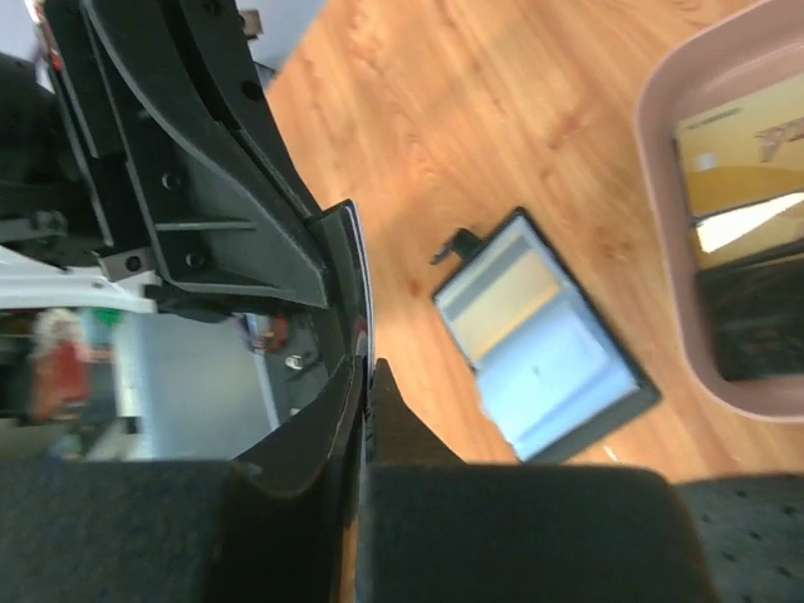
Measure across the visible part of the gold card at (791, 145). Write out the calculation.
Physical span ≈ 5.4 cm
Edges: (775, 84), (803, 189)
Span in the image = sqrt((803 - 775)^2 + (189 - 84)^2) = 109 px
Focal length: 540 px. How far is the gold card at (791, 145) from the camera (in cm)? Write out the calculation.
Depth = focal length * physical span / span in the image = 540 * 5.4 / 109 = 26.8 cm
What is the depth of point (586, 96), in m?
0.354
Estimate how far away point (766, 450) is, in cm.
26.9
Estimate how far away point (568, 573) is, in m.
0.029
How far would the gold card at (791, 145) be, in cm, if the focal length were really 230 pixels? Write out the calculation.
Depth = focal length * physical span / span in the image = 230 * 5.4 / 109 = 11.4 cm
